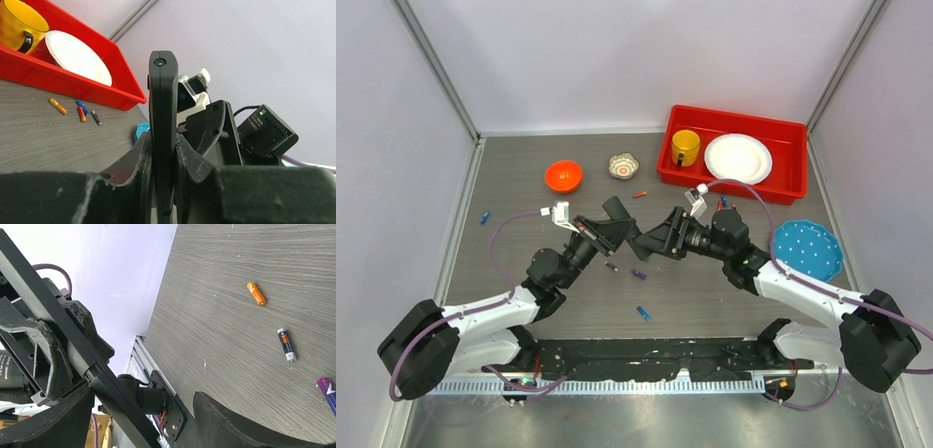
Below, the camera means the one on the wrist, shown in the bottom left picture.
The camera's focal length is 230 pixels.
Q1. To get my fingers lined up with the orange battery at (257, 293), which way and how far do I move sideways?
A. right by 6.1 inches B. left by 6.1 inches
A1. A.

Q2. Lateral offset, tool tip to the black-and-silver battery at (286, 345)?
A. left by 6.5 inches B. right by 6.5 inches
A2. B.

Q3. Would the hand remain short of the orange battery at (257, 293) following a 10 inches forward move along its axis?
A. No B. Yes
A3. A.

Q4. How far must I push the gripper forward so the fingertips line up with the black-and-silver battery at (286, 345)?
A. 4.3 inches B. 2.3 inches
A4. A.

